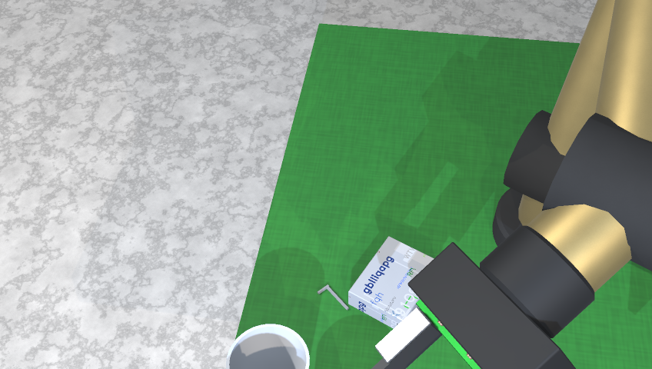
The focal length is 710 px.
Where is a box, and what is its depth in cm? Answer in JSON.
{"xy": [389, 283], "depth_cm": 74.8}
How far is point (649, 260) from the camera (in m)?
0.487
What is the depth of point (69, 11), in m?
2.317
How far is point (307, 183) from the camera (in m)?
0.876
